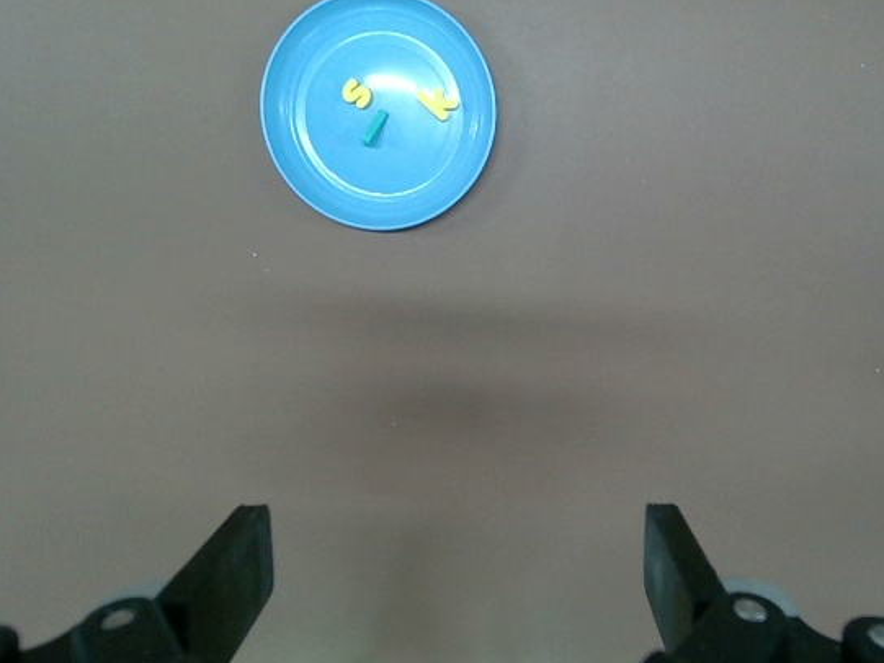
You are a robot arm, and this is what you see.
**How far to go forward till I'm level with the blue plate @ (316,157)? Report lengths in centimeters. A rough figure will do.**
40 cm

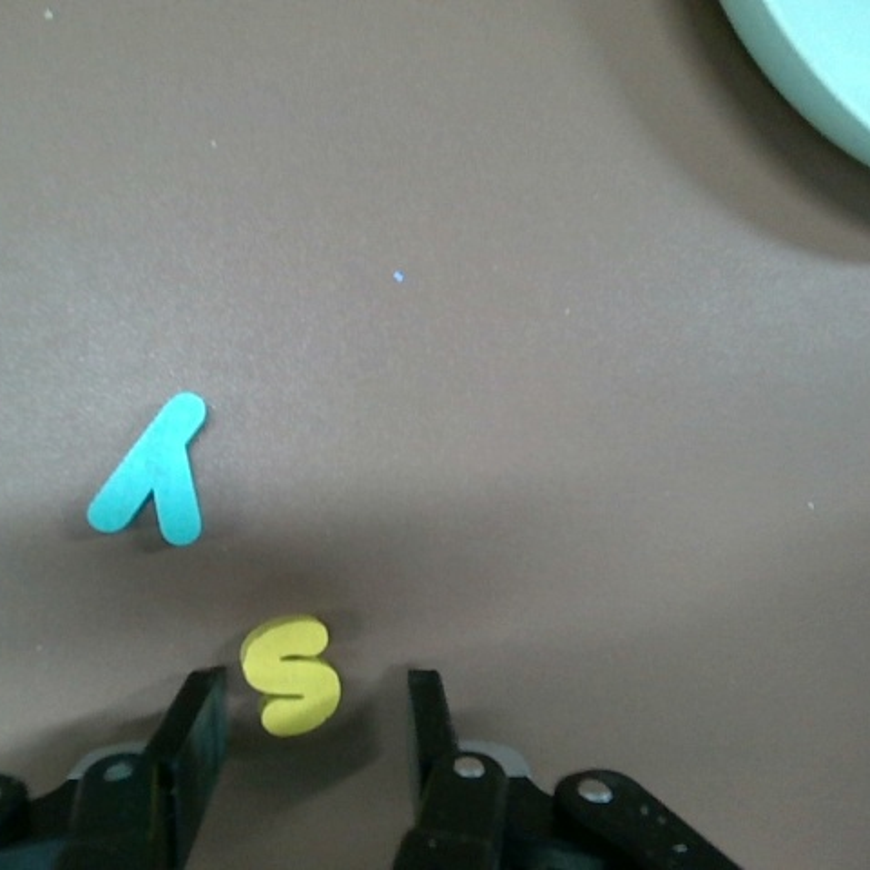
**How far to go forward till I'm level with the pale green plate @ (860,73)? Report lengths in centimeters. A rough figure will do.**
4 cm

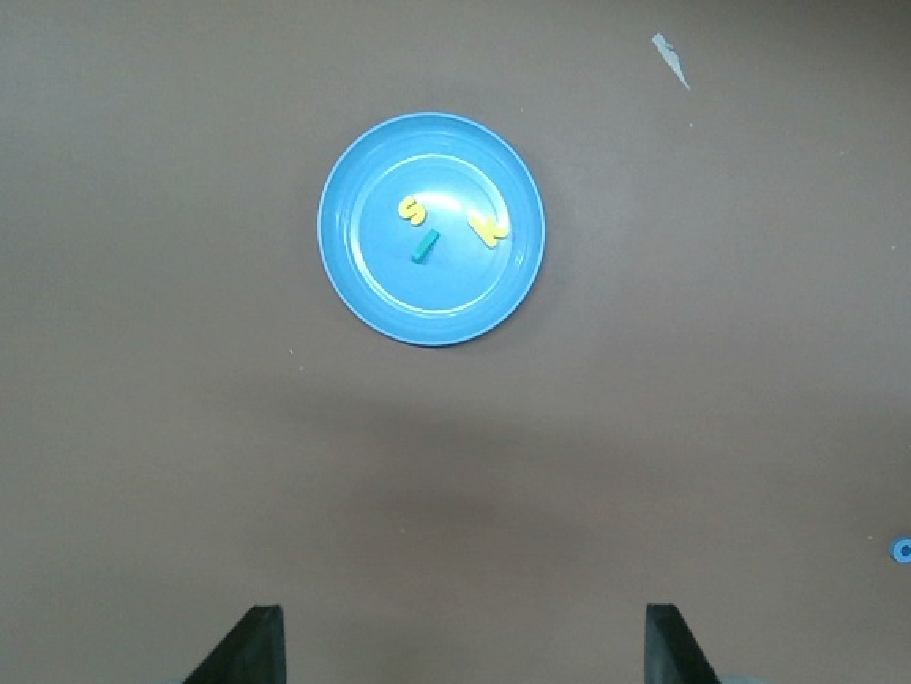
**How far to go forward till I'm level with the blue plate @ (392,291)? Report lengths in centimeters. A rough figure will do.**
40 cm

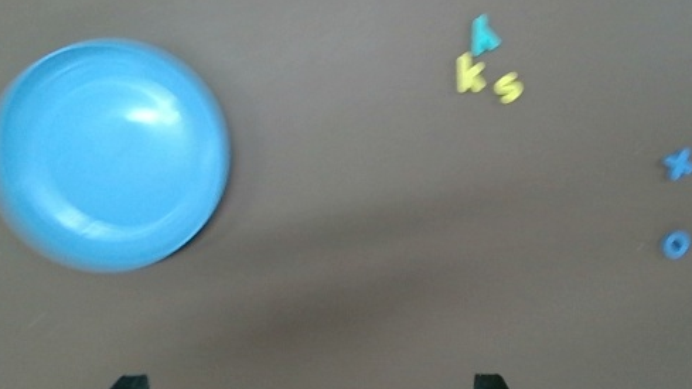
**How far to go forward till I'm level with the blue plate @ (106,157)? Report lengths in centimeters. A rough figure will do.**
33 cm

